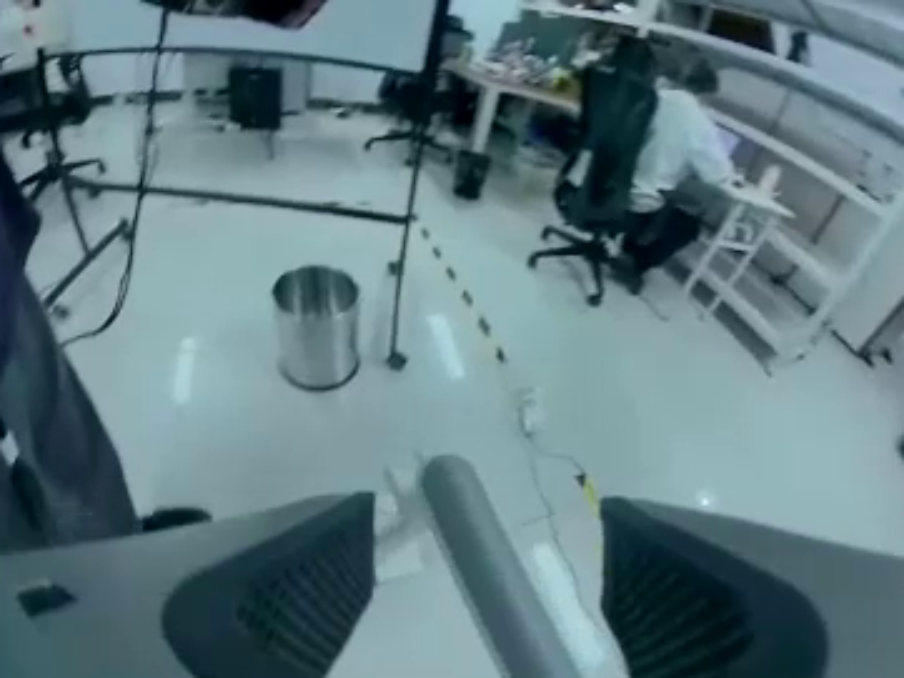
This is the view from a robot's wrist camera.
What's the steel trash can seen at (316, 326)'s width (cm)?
around 21.4 centimetres
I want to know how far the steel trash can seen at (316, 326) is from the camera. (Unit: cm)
around 91.4 centimetres
